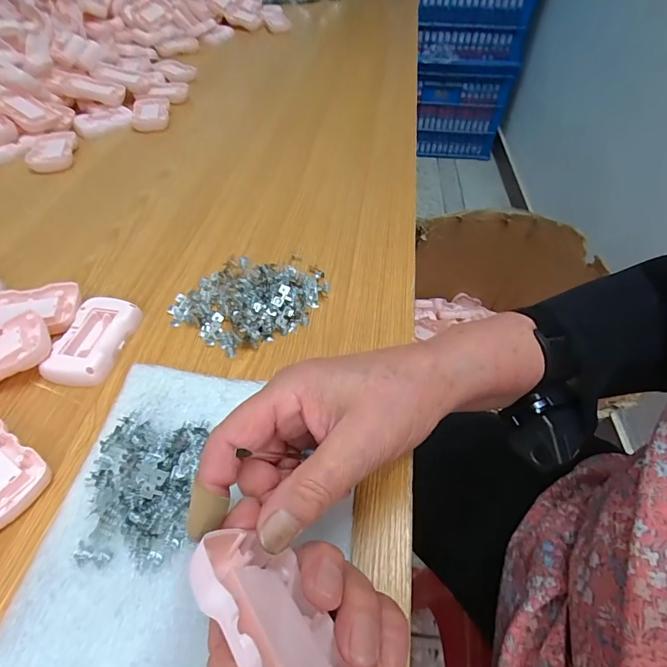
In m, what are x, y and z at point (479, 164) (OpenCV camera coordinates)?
(0.716, -0.829, 1.998)

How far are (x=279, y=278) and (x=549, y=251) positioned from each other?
97.0 cm

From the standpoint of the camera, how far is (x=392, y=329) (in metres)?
0.380

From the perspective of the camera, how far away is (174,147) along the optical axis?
59.8 centimetres

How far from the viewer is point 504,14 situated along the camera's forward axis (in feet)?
4.935

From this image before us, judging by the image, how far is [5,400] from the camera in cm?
32.4

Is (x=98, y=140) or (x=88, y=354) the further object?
(x=98, y=140)

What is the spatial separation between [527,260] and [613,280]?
2.907 ft

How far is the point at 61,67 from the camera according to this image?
0.709 metres

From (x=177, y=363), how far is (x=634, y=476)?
0.347m

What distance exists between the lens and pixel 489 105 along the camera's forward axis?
1.711m

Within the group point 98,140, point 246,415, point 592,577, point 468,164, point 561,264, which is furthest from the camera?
point 468,164

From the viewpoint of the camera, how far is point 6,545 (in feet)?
0.843

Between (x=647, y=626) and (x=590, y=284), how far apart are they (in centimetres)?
22.4

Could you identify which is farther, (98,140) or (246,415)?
(98,140)

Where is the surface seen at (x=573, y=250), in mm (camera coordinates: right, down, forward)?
(650, -225, 1107)

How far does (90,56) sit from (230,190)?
43.6cm

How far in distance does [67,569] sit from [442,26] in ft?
6.117

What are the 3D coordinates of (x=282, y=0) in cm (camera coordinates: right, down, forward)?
(-14.4, -93.1, 114.1)

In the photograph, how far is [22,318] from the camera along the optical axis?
34.3 centimetres

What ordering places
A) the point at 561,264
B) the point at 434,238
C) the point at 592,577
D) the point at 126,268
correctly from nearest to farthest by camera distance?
the point at 592,577 → the point at 126,268 → the point at 434,238 → the point at 561,264

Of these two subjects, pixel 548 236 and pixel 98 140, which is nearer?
pixel 98 140

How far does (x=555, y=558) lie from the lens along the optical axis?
0.300 meters
